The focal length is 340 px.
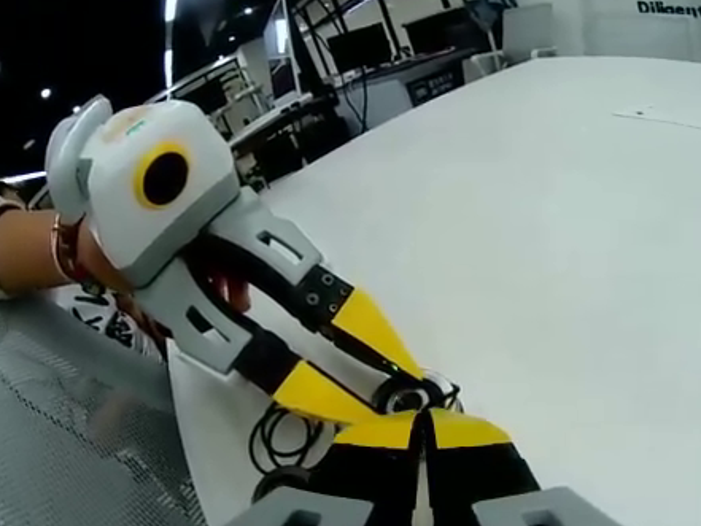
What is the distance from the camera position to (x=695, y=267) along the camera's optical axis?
11.8 cm

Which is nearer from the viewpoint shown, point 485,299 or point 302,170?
point 485,299

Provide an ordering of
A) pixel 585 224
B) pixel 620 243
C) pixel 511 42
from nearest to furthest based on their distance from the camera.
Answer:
pixel 620 243
pixel 585 224
pixel 511 42

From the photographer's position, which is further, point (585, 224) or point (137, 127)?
point (585, 224)

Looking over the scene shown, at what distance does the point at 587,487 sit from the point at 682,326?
95 mm

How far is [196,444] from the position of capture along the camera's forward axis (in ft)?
0.623

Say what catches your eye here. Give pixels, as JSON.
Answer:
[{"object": "mesh chair", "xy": [62, 450]}]

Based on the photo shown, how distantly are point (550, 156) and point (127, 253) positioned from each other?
0.354 metres

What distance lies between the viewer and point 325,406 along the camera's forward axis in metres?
0.124

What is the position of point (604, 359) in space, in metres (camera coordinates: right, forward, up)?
(0.115, 0.119, -0.047)

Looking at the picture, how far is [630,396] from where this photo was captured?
99 mm

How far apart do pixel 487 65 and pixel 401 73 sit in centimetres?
62.8

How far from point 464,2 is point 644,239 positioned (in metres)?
2.520

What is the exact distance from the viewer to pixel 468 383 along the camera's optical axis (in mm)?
149

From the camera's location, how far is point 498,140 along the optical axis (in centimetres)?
36.8

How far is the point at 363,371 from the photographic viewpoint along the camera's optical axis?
7.30 inches

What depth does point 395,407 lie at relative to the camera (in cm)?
13.5

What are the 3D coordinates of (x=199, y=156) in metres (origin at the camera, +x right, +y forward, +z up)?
(-0.066, 0.130, 0.044)
